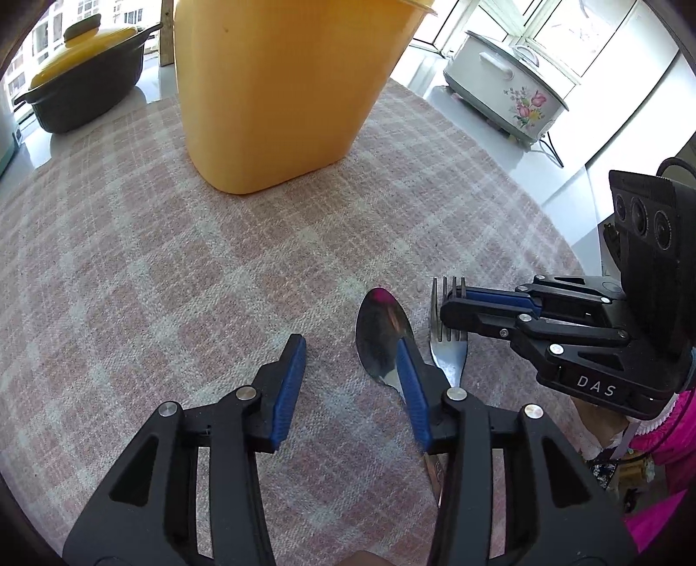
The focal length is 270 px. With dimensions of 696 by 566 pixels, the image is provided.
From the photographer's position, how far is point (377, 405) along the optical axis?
4.90 inches

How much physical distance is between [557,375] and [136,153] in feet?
0.981

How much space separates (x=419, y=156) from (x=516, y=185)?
15.9 centimetres

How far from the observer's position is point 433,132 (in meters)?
0.283

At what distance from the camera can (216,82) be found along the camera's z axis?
8.3 centimetres

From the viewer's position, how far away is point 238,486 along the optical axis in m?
0.042

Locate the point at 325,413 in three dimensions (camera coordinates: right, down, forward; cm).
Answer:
(-1.2, 6.6, 11.5)

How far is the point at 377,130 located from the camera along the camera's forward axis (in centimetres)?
24.2

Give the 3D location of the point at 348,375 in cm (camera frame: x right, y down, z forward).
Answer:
(0.0, 5.0, 12.7)

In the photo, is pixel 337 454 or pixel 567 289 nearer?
pixel 337 454

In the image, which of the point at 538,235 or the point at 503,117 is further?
the point at 503,117

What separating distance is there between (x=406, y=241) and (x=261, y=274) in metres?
0.099

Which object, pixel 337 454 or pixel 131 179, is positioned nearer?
pixel 337 454

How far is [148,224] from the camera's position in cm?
12.6

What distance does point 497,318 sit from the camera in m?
0.126

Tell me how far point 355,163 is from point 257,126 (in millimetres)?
105

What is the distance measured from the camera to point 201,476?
8.1 cm

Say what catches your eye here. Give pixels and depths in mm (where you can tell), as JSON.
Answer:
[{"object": "pink checked cloth", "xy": [174, 283], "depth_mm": 118}, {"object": "yellow lid", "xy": [81, 52]}, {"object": "steel fork", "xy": [448, 355], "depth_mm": 148}, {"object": "white flowered cooker", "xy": [505, 83], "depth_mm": 319}, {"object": "steel spoon", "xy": [381, 338], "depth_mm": 134}]
